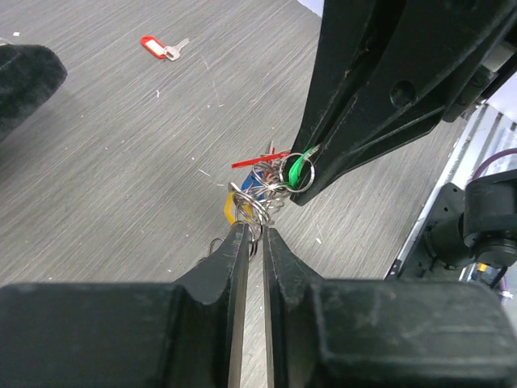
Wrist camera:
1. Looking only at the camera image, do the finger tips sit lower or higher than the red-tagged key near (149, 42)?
In the camera image, the finger tips appear lower than the red-tagged key near (149, 42).
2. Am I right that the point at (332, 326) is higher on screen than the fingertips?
No.
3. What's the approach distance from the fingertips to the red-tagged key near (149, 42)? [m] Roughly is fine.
Something like 0.40 metres.
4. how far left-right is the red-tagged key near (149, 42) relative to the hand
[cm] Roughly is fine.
Probably 16 centimetres to the left.
